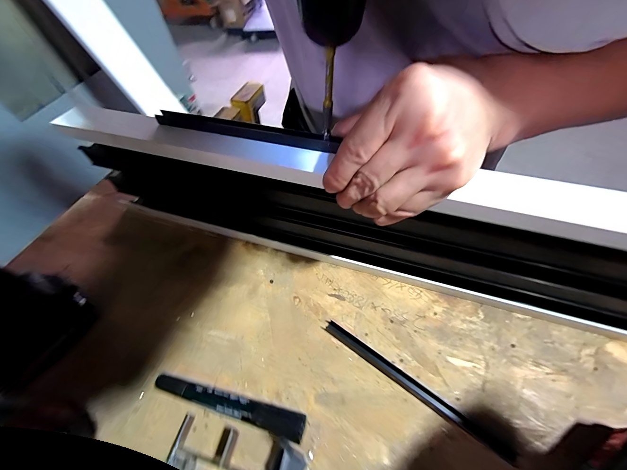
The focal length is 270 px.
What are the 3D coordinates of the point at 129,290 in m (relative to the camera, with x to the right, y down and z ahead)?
(-0.209, 0.063, 0.304)

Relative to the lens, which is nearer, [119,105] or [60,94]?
[60,94]

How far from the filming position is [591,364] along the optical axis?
0.804 feet

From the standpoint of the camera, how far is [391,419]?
0.752 ft

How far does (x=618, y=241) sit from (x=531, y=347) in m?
0.133

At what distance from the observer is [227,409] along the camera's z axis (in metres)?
0.226

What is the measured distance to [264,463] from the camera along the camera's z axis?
21.8 centimetres

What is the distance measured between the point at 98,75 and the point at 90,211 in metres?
1.037

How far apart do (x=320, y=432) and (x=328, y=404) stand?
2.1 cm

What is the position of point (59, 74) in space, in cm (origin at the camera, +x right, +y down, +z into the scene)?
(-95.5, -60.4, 100.8)

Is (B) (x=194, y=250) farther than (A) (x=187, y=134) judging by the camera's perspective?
Yes

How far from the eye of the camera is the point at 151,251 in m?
0.336

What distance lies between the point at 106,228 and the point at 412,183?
0.405 meters

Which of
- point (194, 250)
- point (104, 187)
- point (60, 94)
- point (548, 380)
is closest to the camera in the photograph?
point (548, 380)

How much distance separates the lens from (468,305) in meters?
0.282

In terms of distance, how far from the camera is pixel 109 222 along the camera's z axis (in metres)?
0.378

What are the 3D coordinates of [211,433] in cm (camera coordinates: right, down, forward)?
(-8.8, 17.1, 23.1)

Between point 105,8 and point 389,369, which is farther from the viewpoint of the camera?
point 105,8

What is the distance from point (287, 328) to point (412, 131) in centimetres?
21.8

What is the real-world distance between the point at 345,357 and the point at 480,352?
0.129m

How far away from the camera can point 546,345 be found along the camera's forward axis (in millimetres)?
256

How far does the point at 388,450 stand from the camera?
21.8 cm

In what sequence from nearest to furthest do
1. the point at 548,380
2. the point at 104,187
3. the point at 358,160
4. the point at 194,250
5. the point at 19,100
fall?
the point at 358,160 → the point at 548,380 → the point at 194,250 → the point at 104,187 → the point at 19,100
